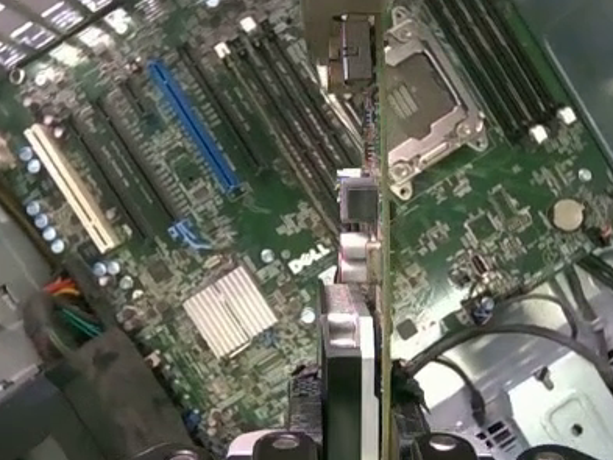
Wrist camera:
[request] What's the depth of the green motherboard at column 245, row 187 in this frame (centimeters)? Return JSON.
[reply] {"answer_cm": 38.8}
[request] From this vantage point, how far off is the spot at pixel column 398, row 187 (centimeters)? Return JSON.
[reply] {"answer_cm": 38.6}
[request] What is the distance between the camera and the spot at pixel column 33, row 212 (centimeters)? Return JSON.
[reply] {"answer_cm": 38.5}
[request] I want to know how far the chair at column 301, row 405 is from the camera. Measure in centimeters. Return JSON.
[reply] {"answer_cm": null}
